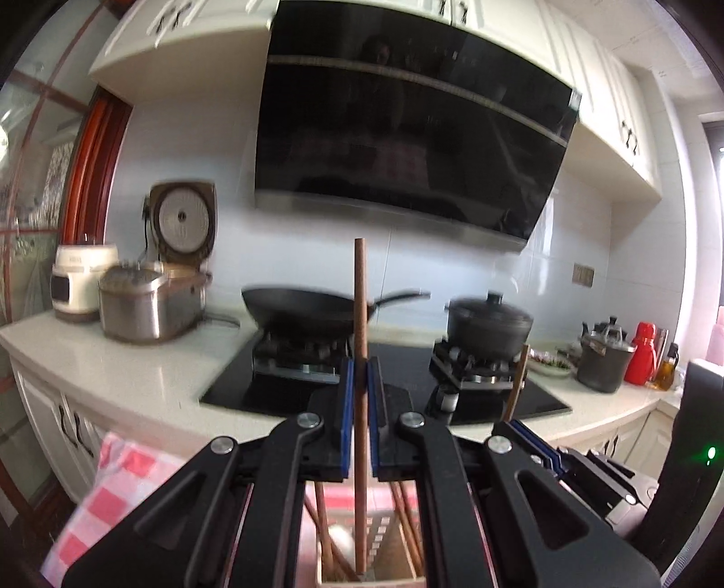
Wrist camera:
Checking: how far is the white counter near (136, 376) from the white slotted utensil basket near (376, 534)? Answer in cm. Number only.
50

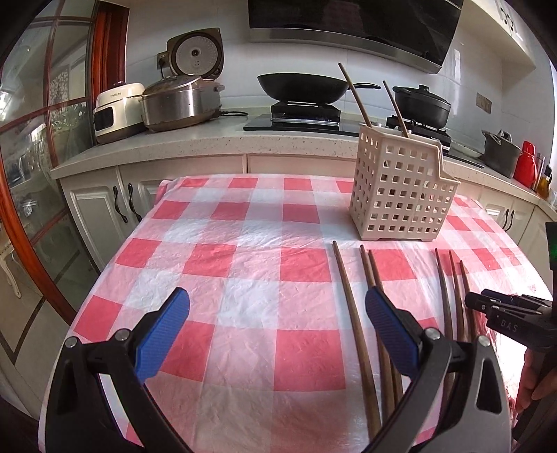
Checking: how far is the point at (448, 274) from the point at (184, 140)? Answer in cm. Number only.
55

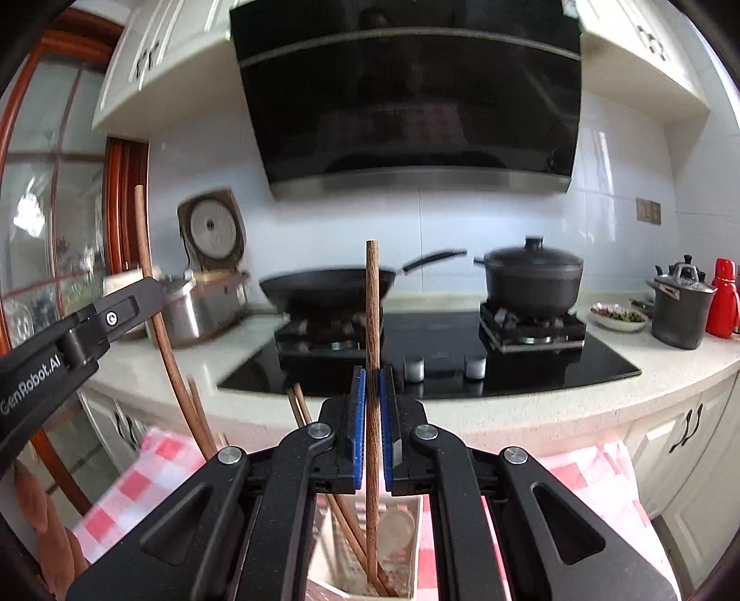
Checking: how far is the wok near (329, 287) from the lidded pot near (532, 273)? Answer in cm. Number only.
38

